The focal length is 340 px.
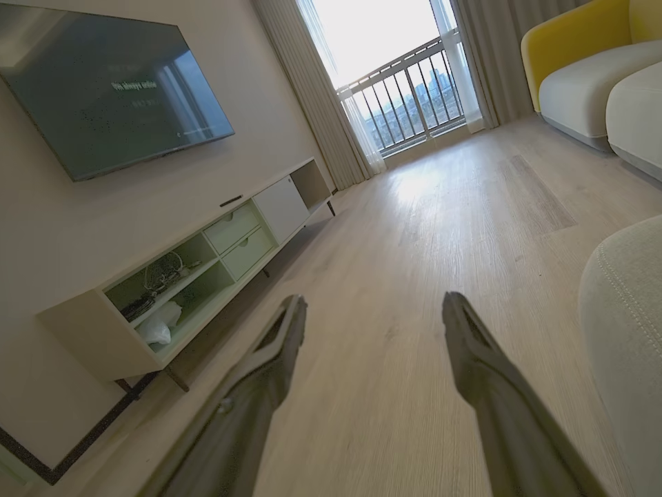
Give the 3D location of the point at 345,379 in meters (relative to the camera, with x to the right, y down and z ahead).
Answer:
(0.044, 0.376, 0.982)

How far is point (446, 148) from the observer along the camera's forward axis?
129.08 inches

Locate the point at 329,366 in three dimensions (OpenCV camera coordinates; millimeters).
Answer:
(-4, 369, 1070)

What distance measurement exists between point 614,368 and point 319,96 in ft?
11.849

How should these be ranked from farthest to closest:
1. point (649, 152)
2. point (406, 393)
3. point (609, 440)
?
point (649, 152), point (406, 393), point (609, 440)

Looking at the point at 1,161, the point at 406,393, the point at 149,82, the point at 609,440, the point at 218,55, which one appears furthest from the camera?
the point at 218,55

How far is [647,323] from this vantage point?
0.283m

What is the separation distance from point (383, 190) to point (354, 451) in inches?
92.32

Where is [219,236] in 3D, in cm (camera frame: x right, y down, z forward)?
(-51.6, -5.4, 167.4)

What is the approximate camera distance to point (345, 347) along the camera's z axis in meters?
1.120

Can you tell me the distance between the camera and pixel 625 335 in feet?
0.997

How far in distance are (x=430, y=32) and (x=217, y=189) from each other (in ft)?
8.369

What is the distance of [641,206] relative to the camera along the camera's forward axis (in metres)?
0.995

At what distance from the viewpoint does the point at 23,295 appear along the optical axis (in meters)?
1.300

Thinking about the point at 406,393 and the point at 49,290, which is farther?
the point at 49,290

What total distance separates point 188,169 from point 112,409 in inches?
50.11

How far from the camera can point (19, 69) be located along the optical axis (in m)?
1.401

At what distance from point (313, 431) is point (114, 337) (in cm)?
81.4

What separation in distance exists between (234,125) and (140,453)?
2088 millimetres

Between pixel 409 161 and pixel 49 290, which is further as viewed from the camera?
pixel 409 161

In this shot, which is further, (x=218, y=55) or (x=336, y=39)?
(x=336, y=39)

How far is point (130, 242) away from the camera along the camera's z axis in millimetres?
1670

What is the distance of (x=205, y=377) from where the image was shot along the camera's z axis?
1.408 metres
